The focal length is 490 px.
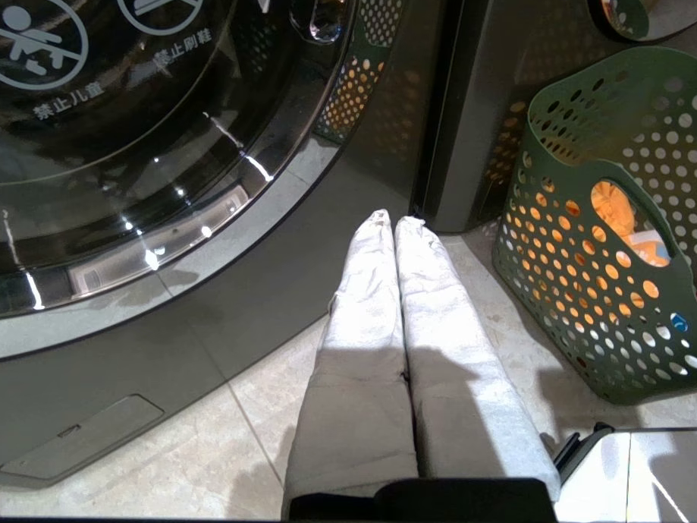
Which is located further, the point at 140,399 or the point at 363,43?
the point at 140,399

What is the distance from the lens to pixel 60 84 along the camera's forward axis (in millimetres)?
283

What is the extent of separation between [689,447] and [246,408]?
1.768ft

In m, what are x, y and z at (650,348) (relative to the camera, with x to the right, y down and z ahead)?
(0.333, 0.095, 0.538)

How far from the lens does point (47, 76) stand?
0.906 ft

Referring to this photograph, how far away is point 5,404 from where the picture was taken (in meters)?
0.45

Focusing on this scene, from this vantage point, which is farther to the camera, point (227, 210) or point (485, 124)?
point (485, 124)

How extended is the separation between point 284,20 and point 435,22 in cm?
16.6

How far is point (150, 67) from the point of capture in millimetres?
311

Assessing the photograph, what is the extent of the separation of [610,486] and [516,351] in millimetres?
323

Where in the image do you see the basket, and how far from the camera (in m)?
(621, 322), 0.564 m

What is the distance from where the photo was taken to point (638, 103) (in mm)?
684

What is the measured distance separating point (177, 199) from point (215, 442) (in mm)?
417

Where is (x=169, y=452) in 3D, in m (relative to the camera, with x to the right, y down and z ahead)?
(-0.252, 0.268, 0.687)

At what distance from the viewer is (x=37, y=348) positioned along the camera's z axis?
15.96 inches

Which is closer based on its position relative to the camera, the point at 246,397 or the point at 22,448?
the point at 22,448

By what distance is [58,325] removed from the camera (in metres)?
0.40

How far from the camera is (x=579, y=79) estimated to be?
609 millimetres
